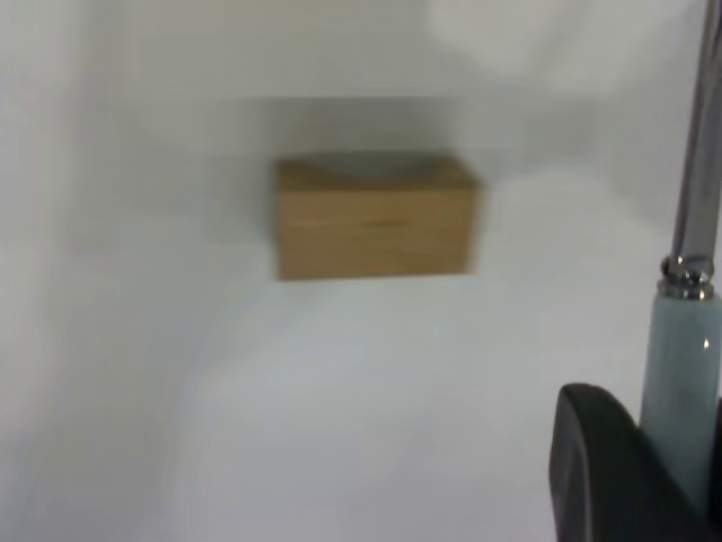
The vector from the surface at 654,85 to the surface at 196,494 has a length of 22.6 centimetres.
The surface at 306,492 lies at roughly 28.6 centimetres from the camera.
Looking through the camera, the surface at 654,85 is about 23.1 centimetres away.
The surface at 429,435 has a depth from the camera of 28.3 centimetres.
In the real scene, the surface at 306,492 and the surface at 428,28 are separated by 18.6 centimetres, point to point.
